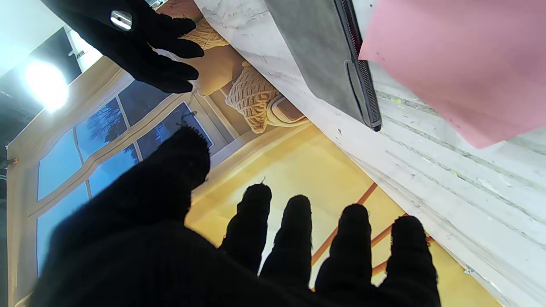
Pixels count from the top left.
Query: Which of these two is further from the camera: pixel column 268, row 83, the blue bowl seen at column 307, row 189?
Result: blue bowl not found
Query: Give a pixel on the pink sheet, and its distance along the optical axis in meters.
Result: column 460, row 64, 0.158 metres
